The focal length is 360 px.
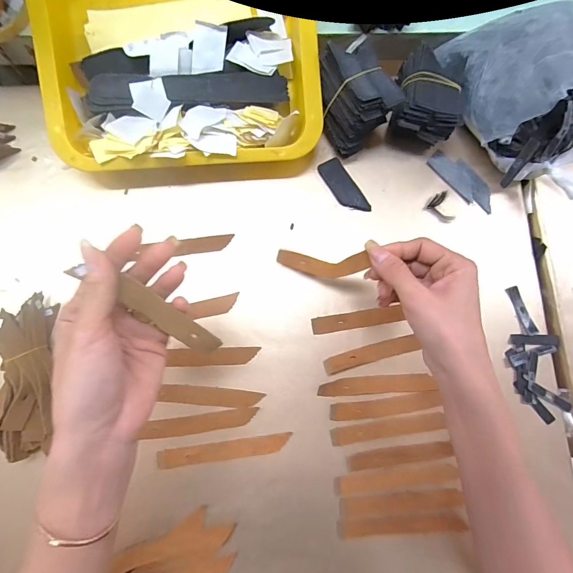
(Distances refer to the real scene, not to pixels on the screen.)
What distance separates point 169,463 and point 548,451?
1.227 feet

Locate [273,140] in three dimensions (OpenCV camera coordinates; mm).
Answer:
(-13, -144, 353)

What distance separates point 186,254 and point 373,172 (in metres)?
0.216

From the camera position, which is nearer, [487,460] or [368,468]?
[487,460]

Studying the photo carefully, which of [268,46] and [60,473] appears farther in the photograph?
[268,46]

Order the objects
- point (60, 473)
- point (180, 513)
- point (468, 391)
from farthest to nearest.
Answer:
1. point (180, 513)
2. point (468, 391)
3. point (60, 473)

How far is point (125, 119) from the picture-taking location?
347mm

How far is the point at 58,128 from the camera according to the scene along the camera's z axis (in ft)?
1.073

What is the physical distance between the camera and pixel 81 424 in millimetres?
197

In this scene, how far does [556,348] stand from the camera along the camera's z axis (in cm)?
37.1

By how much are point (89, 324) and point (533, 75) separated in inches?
16.22

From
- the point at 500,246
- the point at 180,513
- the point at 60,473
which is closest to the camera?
the point at 60,473

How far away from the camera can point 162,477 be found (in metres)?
0.332

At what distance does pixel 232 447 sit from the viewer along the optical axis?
342mm

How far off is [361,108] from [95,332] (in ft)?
0.940

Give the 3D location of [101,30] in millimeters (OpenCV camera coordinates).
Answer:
(-179, -248, 346)

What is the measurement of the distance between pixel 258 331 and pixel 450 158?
0.930 ft

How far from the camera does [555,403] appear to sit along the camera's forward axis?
0.365 metres

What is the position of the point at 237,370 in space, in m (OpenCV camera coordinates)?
(-0.049, 0.082, 0.351)

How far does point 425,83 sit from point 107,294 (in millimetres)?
338

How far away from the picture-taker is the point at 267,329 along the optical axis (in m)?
0.360

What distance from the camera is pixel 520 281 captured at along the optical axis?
381mm
